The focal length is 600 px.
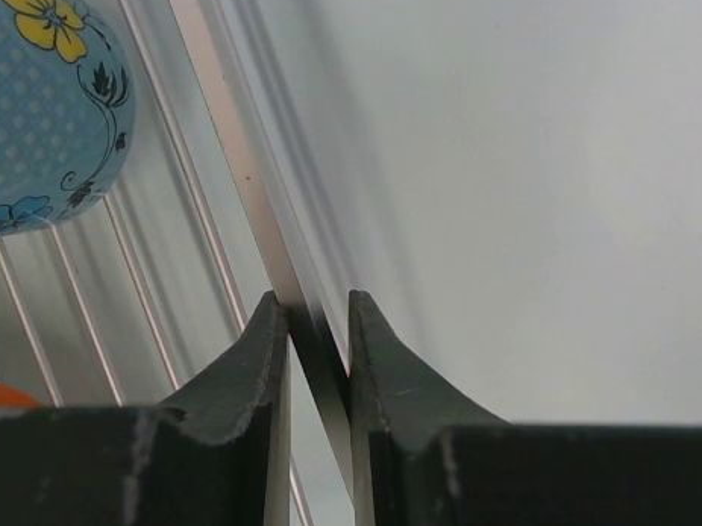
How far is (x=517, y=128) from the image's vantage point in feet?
0.70

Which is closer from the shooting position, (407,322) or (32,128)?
(32,128)

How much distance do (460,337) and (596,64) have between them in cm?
11.0

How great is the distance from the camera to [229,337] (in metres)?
0.24

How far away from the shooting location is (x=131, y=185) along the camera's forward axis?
0.23m

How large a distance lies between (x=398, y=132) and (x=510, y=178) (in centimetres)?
4.4

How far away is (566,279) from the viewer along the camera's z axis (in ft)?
0.73

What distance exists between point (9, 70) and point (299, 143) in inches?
4.40

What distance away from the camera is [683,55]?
0.20 meters

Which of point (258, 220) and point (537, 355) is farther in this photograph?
point (537, 355)

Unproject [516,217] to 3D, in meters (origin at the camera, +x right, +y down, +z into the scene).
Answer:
(0.060, -0.017, 0.220)

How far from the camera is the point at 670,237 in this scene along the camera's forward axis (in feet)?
0.70

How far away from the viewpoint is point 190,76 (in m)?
0.22

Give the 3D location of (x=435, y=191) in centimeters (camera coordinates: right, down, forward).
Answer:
(3.1, -2.7, 22.2)

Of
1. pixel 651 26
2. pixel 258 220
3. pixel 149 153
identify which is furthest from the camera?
pixel 149 153

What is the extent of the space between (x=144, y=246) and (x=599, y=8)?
0.19 m

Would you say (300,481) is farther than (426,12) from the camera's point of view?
Yes

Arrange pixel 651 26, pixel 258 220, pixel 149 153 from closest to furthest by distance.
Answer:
1. pixel 258 220
2. pixel 651 26
3. pixel 149 153

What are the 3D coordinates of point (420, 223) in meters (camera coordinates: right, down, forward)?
(0.025, -0.016, 0.224)

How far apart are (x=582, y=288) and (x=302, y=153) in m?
0.12

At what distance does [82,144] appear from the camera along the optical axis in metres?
0.15

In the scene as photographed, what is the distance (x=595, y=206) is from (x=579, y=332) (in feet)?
0.15

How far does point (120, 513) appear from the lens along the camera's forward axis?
3.4cm
